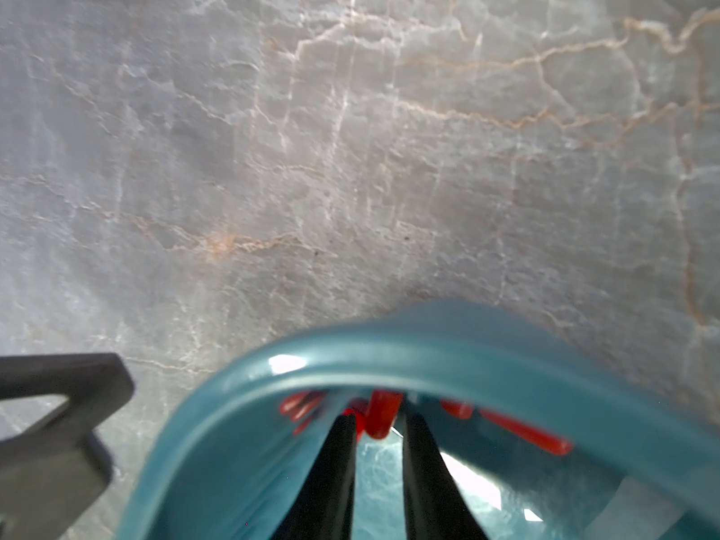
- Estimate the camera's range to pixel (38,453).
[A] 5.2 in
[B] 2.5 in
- B
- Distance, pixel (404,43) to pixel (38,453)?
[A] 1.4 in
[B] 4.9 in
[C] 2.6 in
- B
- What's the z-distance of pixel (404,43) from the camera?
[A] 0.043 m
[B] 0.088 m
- B
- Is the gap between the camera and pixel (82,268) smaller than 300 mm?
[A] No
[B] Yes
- B
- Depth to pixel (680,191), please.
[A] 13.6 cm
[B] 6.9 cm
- B
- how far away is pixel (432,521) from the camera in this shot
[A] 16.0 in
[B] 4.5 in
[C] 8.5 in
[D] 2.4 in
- D
